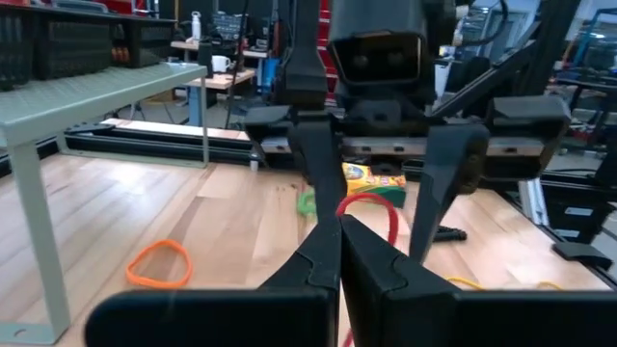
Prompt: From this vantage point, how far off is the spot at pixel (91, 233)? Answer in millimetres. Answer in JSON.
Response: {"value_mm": 318}

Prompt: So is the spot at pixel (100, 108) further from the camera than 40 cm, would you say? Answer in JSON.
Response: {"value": false}

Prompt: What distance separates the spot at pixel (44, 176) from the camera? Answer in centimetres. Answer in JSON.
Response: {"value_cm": 41.3}

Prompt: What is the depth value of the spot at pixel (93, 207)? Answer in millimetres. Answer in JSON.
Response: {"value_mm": 360}

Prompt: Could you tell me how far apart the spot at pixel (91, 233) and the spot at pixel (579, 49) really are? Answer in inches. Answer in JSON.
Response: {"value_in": 202.4}

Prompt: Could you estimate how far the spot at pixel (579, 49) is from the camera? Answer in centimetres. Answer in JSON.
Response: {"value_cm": 374.6}

